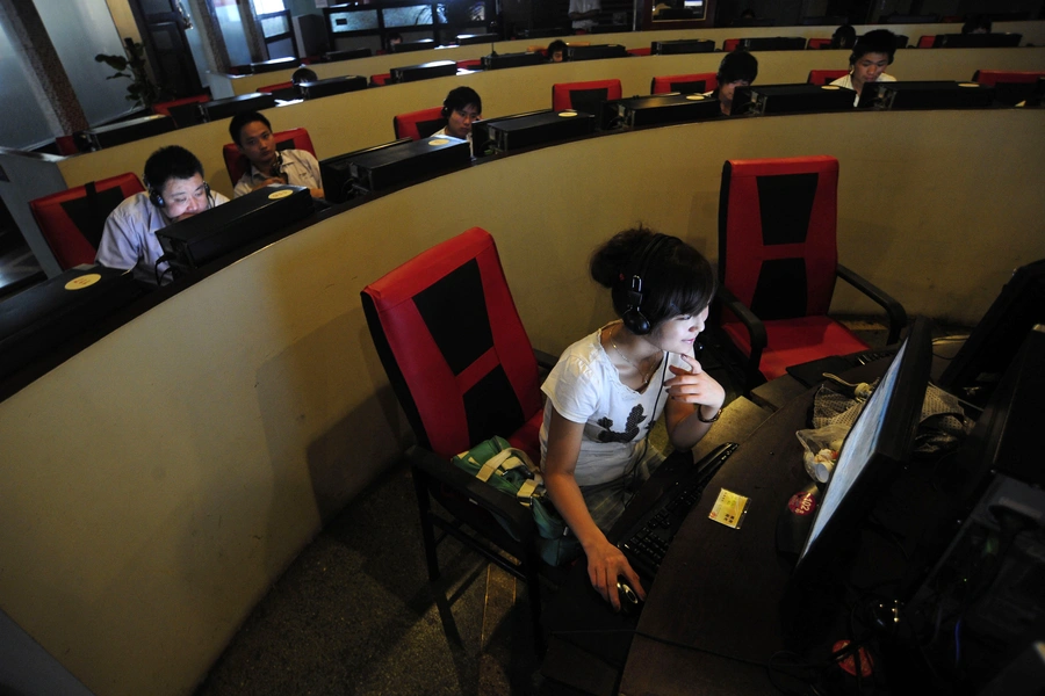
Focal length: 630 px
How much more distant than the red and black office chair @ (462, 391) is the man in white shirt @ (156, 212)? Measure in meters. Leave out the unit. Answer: 0.53
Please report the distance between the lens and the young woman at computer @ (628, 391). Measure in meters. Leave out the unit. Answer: 1.25
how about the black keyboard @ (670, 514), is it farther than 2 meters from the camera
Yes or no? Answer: No.
